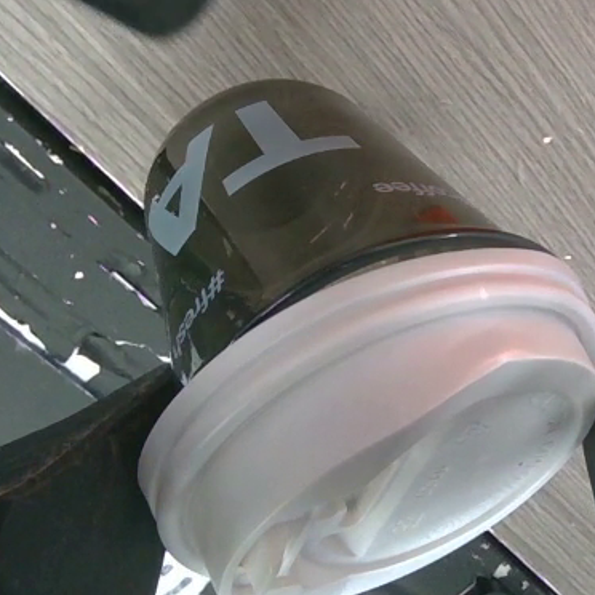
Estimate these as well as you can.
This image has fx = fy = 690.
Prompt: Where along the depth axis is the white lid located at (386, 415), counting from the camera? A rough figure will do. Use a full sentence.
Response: Measured from the camera, the white lid located at (386, 415) is 9 cm away.

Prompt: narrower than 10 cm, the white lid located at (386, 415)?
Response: yes

